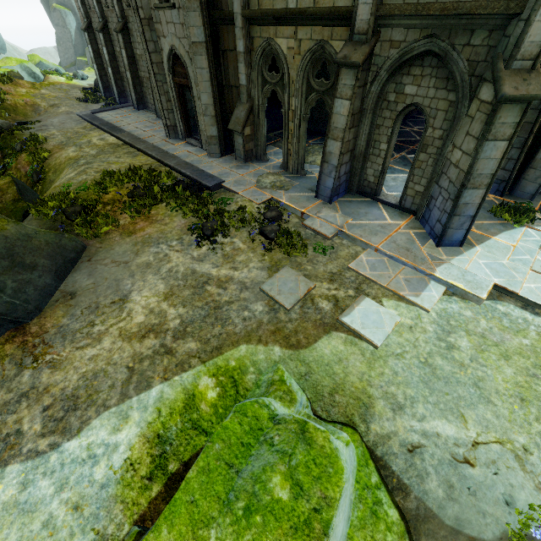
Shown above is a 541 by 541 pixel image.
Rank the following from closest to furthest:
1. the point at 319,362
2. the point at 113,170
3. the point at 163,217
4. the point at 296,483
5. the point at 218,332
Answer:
1. the point at 296,483
2. the point at 319,362
3. the point at 218,332
4. the point at 163,217
5. the point at 113,170

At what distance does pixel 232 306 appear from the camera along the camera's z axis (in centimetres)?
671

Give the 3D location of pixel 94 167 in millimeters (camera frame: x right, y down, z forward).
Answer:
(-7427, -4328, 11398)

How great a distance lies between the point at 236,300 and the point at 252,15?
30.5ft

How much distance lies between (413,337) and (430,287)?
5.31 feet

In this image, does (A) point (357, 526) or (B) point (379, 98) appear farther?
(B) point (379, 98)

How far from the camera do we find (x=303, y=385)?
5.30 m

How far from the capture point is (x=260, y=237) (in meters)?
8.49

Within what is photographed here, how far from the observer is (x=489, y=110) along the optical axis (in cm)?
573

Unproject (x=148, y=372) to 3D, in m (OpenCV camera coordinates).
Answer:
(-2.49, 2.08, 5.52)

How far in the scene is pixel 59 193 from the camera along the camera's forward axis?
9.70 meters

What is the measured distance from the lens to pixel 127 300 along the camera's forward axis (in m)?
6.93

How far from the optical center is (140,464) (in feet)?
14.6

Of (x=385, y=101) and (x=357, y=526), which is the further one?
(x=385, y=101)

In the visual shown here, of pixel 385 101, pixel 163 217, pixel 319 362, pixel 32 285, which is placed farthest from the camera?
pixel 163 217

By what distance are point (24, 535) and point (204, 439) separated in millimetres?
2588

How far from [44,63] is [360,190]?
48.5 metres

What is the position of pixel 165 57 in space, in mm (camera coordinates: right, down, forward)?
(-4717, -9529, 12125)

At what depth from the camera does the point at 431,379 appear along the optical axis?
511 cm

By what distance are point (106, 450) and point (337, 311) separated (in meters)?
5.10

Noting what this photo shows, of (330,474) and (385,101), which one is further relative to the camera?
(385,101)

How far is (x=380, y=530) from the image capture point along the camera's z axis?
3947mm

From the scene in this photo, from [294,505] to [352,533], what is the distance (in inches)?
65.3
